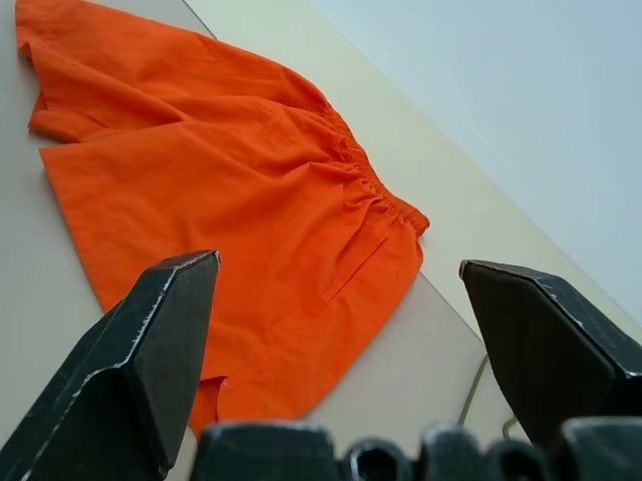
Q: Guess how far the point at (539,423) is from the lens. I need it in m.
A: 0.072 m
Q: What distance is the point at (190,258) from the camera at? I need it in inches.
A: 3.6 in
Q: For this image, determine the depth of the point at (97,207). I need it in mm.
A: 267 mm
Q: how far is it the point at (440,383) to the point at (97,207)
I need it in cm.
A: 30.8 cm
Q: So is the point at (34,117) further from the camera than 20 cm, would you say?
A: yes
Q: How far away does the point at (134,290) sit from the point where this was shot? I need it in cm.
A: 7.2 cm
